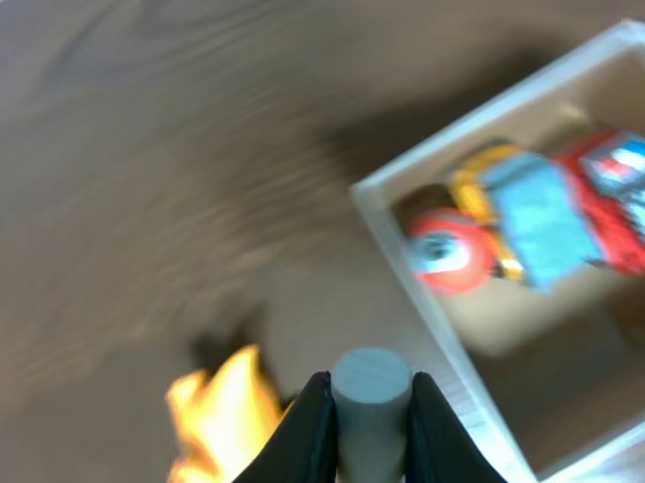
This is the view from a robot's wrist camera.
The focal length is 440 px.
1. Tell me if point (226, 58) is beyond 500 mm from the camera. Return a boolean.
false
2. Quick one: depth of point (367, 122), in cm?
35.4 cm
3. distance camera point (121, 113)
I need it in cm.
39.5 cm
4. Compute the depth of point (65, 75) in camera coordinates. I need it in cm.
40.9 cm
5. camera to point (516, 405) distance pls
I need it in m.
0.305 m
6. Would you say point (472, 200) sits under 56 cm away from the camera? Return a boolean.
true
